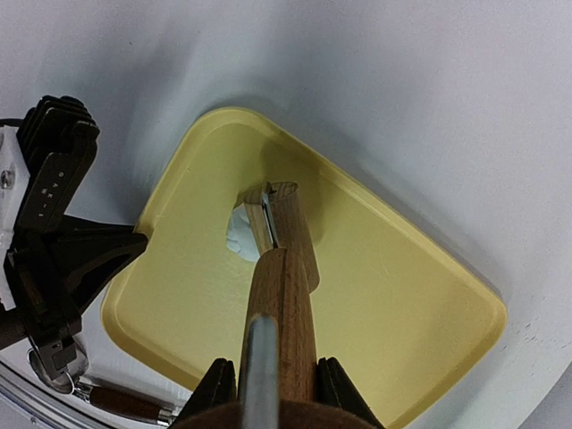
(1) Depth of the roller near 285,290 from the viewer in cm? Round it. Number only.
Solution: 10
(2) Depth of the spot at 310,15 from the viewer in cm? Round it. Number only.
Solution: 17
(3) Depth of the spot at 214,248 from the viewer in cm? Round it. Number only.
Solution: 21
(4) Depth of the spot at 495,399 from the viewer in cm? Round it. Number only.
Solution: 26
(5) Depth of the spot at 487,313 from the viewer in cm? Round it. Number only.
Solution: 22
